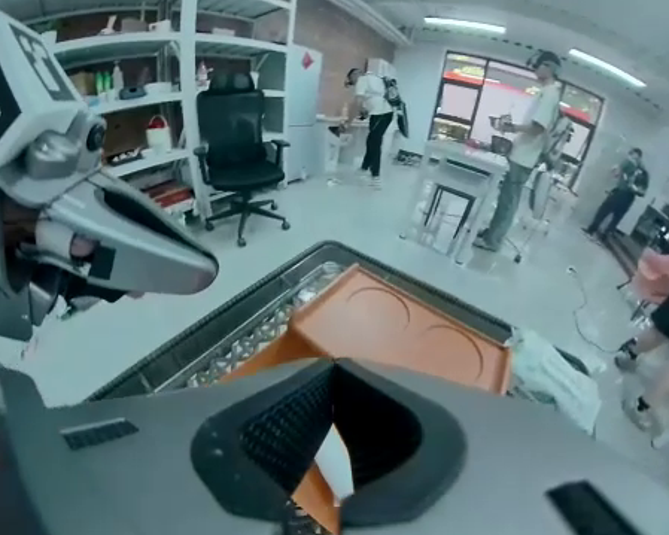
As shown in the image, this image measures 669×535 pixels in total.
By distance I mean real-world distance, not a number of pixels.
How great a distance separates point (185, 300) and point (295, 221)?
42.66 inches

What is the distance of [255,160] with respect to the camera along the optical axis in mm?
1626

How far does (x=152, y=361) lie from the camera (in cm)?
25.6

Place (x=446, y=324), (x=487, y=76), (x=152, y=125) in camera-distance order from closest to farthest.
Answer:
(x=446, y=324)
(x=152, y=125)
(x=487, y=76)

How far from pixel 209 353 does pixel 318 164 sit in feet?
9.566

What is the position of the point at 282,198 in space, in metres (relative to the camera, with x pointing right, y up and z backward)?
(-0.546, 0.711, -2.231)

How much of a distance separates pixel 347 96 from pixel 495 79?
3.068 m

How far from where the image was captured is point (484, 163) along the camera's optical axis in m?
1.160

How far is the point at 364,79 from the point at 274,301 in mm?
2924

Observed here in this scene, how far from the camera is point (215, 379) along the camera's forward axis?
0.279m

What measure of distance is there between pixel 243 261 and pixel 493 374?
4.831ft

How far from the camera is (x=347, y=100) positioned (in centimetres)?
336.5

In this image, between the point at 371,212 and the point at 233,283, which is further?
the point at 371,212

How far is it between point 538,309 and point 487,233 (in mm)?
777

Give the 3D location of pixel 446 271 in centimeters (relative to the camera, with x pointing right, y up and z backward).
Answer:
(81.4, -4.2, -154.1)

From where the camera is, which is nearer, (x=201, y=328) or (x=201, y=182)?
(x=201, y=328)

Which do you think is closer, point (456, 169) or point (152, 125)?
point (152, 125)

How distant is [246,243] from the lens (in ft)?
5.239

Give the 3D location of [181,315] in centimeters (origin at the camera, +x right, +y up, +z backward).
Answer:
(-84.4, -27.7, -109.5)

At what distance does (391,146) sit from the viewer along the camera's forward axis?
4.356 meters

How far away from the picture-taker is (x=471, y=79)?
3.237 metres

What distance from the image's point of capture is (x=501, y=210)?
5.092 ft

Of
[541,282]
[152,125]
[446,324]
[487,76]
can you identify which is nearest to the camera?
[446,324]
